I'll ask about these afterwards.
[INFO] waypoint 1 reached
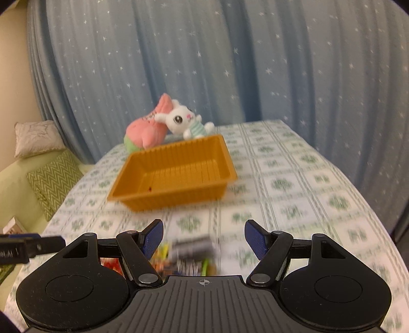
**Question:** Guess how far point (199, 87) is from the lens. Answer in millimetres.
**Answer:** around 845 millimetres

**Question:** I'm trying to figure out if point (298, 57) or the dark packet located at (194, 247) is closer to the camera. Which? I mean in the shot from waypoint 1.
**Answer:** the dark packet located at (194, 247)

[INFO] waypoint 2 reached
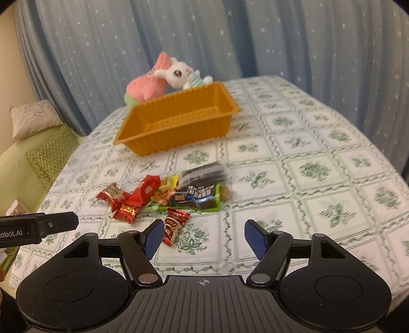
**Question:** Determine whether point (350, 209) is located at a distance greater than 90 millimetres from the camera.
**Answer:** yes

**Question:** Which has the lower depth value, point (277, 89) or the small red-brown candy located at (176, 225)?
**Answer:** the small red-brown candy located at (176, 225)

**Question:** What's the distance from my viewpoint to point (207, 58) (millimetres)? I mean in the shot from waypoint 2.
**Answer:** around 784 millimetres

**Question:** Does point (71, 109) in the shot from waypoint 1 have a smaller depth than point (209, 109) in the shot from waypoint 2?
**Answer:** no

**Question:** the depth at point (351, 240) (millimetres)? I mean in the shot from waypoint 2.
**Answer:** around 173 millimetres

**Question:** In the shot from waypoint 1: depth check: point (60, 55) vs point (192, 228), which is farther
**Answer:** point (60, 55)

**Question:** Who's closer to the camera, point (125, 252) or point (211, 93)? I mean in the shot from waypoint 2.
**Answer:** point (125, 252)

